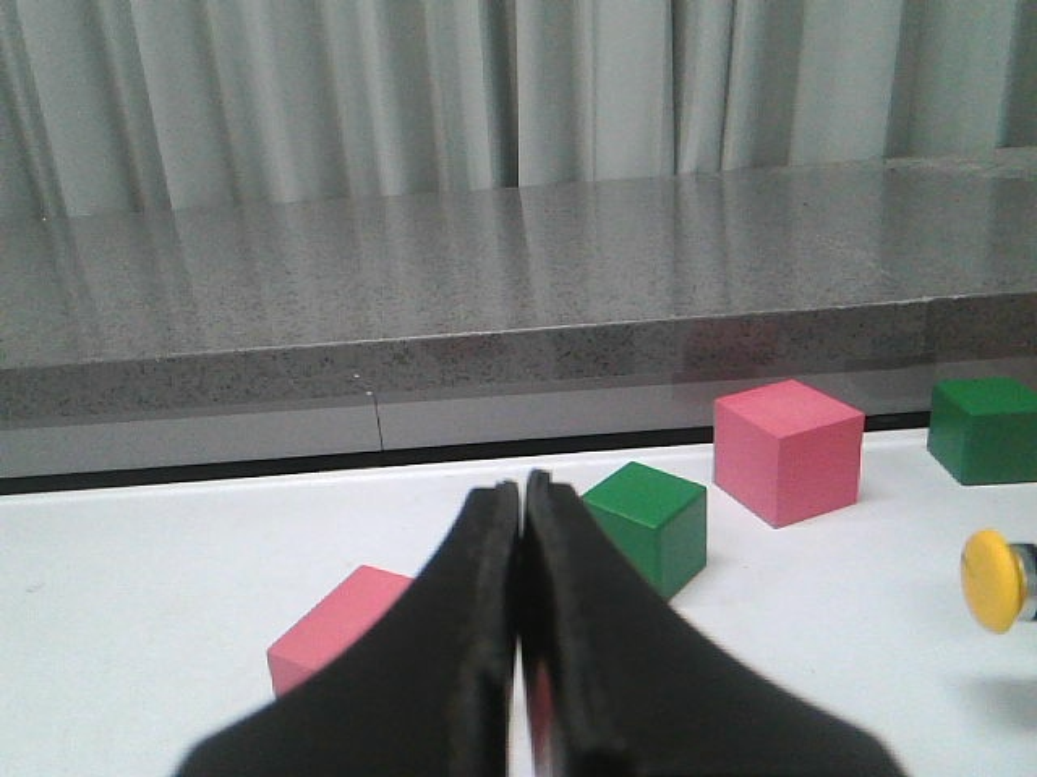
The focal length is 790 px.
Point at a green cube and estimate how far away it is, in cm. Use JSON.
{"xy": [650, 510], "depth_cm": 39.7}
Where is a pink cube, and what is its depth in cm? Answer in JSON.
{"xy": [786, 441], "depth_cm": 43.8}
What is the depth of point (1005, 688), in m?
0.34
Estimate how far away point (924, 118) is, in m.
1.15
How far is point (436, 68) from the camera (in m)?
1.08
